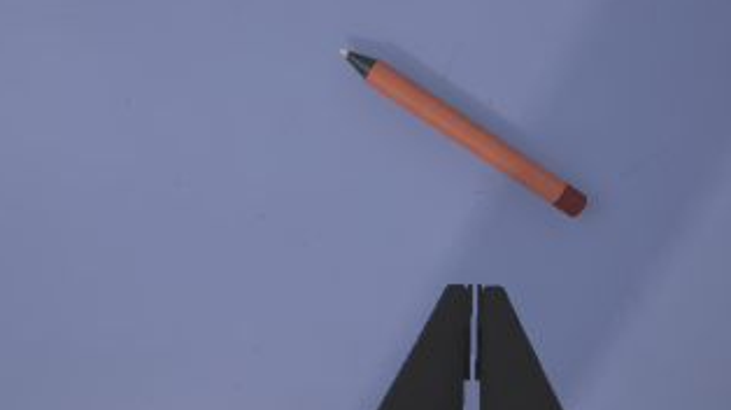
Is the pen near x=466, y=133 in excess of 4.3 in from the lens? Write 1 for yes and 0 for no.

1

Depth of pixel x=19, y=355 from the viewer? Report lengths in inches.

10.9 in

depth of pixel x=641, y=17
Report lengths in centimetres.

25.0 cm

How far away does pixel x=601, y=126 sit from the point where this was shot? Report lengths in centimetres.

25.7 cm

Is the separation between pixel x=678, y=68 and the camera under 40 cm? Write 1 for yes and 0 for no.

1

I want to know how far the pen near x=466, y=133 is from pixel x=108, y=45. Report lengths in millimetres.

138 mm

